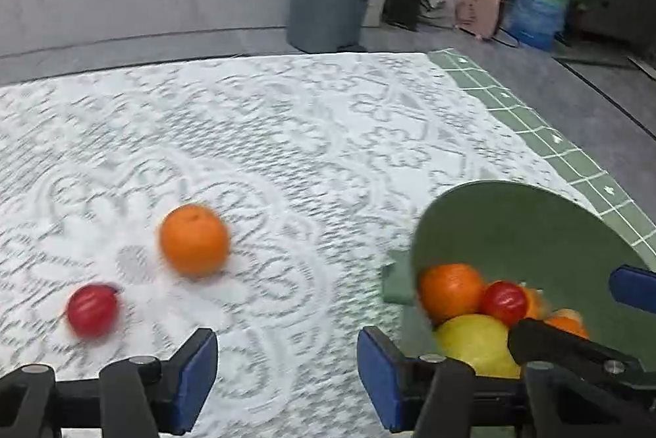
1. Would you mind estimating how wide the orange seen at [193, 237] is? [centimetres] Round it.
4 cm
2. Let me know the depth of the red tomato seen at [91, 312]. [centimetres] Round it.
26 cm or so.
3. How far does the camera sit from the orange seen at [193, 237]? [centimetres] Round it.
About 30 cm.
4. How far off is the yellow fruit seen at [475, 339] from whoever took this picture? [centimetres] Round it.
Maybe 24 cm.
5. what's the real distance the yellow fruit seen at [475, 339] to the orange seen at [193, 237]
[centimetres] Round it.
I get 17 cm.
